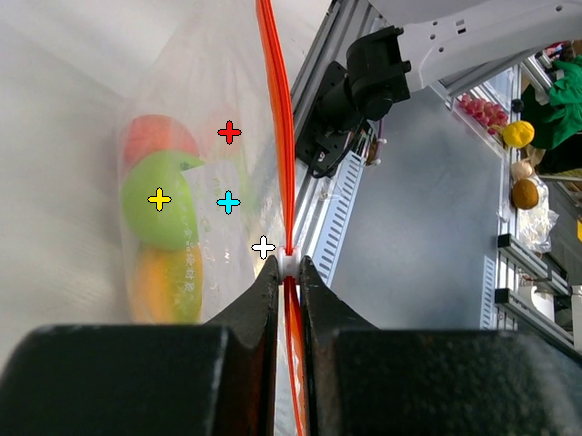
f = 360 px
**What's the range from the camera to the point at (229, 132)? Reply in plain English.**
I'd say 0.436 m.

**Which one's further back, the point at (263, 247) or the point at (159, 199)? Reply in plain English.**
I'd go with the point at (263, 247).

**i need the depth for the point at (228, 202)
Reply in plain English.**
0.411 m or so.

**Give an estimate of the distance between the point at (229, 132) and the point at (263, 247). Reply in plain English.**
approx 0.146 m

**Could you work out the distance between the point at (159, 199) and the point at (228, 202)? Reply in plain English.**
Just about 0.100 m.

